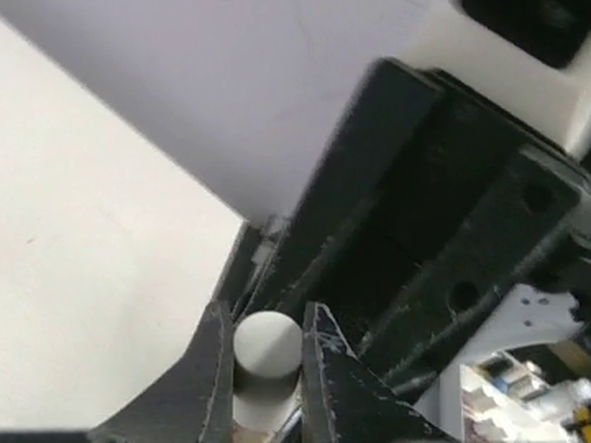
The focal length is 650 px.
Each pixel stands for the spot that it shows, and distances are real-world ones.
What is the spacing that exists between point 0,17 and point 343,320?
0.67m

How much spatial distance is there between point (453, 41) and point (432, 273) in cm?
7.3

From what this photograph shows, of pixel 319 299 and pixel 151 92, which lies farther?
pixel 151 92

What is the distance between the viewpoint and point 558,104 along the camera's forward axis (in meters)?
0.19

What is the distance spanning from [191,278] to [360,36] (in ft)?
1.02

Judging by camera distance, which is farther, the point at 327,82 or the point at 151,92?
the point at 151,92

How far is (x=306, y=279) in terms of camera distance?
18.2cm

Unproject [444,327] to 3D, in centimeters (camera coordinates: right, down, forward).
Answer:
(4.1, 2.9, 17.7)

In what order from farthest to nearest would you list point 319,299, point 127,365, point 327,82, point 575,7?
point 327,82
point 127,365
point 319,299
point 575,7

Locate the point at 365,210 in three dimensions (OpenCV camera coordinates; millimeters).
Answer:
(20, -3, 188)

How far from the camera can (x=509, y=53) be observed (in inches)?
7.55

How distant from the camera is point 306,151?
30.87 inches

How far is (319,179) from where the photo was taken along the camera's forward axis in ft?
0.62

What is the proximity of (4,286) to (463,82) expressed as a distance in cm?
45.2

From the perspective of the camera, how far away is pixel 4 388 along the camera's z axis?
48.2 centimetres

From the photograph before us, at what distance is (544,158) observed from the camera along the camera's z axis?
17.7 centimetres

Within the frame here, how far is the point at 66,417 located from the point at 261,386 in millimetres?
428

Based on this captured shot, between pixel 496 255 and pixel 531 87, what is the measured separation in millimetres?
53

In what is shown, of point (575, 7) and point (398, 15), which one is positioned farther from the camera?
point (398, 15)

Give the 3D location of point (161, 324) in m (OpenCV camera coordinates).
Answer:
(-0.130, 0.100, 0.620)

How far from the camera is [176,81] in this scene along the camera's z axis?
759mm

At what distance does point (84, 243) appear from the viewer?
60.9 centimetres

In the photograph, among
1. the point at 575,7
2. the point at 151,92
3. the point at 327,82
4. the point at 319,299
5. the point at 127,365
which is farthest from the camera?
the point at 151,92
